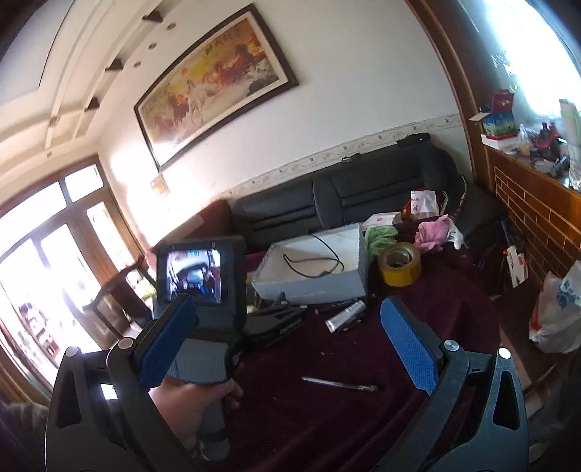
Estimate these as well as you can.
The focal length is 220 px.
Q: The spot at pixel (432, 282) to the spot at pixel (394, 330), how far? I need it in meters.
A: About 0.43m
Q: how far away is the spot at pixel (394, 330) from the camera in this shot
I need it in meters.
A: About 0.10m
Q: Determine whether the spot at pixel (230, 128) or the spot at pixel (300, 348) is closer to the camera.
A: The spot at pixel (300, 348)
Q: Which one's nearer, the spot at pixel (185, 162) or the spot at pixel (432, 282)?
A: The spot at pixel (432, 282)
